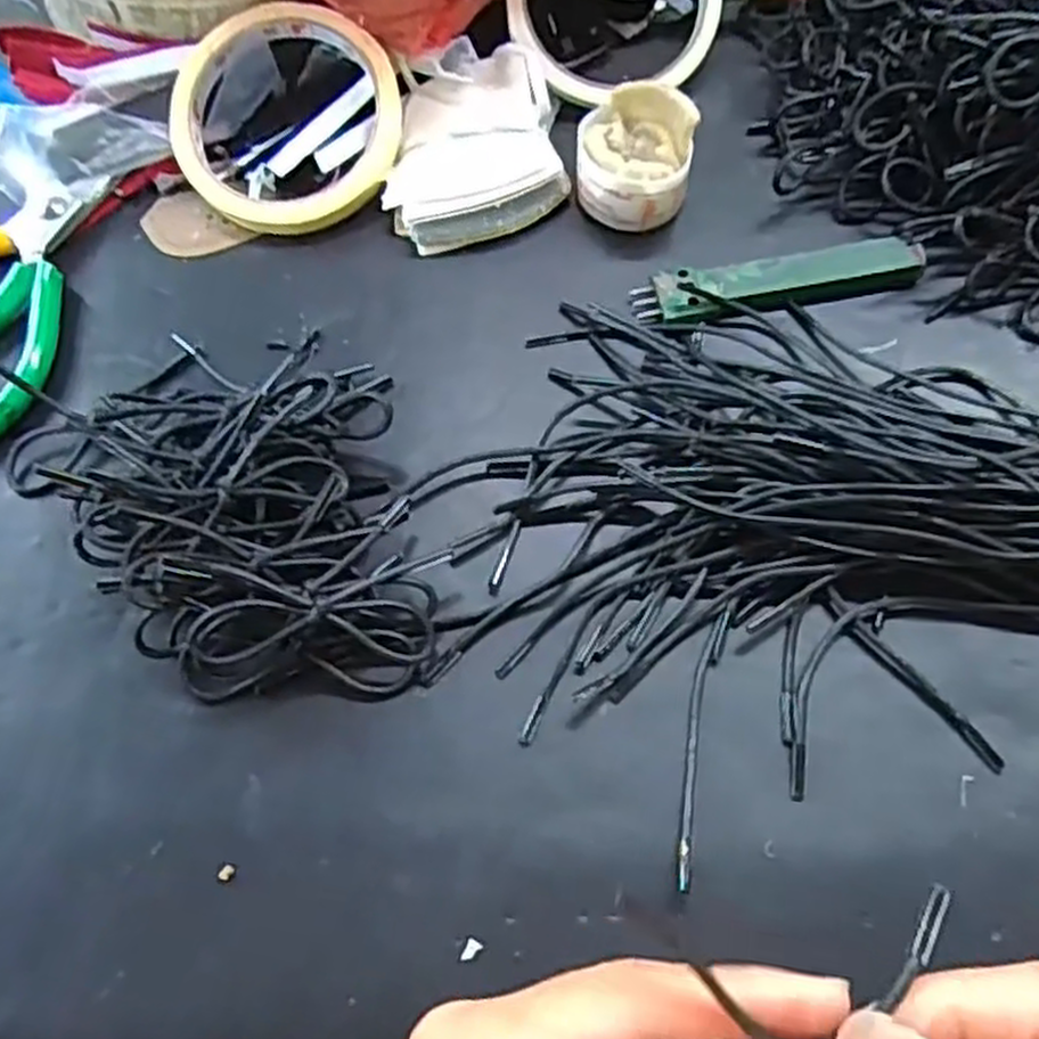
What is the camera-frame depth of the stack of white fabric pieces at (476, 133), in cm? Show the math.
Edges: (465, 36), (465, 247)
Real size across the view: about 8.7 cm
Size in the image = 247 - 36 = 211 px
Focal length: about 890 px
Depth = focal length * real size / size in the image = 890 * 8.7 / 211 = 36.7 cm
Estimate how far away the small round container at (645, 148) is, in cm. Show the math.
Edges: (637, 81), (637, 233)
Real size across the view: about 6.0 cm
Size in the image = 233 - 81 = 152 px
Depth = focal length * real size / size in the image = 890 * 6.0 / 152 = 35.1 cm
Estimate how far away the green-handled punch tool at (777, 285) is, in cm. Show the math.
Edges: (631, 305), (926, 259)
Real size across the view: about 11.4 cm
Size in the image = sqrt((926 - 631)^2 + (305 - 259)^2) = 299 px
Depth = focal length * real size / size in the image = 890 * 11.4 / 299 = 33.9 cm
